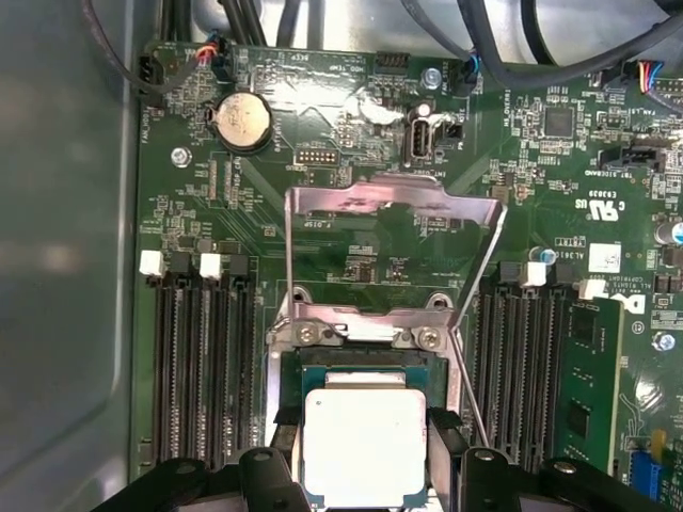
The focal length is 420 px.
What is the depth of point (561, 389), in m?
0.163
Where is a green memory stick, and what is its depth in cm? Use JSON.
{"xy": [592, 372], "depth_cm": 14.7}
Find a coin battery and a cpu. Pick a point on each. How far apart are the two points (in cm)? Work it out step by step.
Coin battery: at (242, 118), depth ≈ 15.6 cm
Cpu: at (361, 447), depth ≈ 14.2 cm
Gap in the image plane ≈ 12.4 cm
Depth gap = 15.6 − 14.2 = 1.4 cm
Straight-line distance = √(gap in the image plane² + depth gap²) = √(12.4² + 1.4²) = 12.5 cm
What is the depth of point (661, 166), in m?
0.167
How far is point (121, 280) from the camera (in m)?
0.157
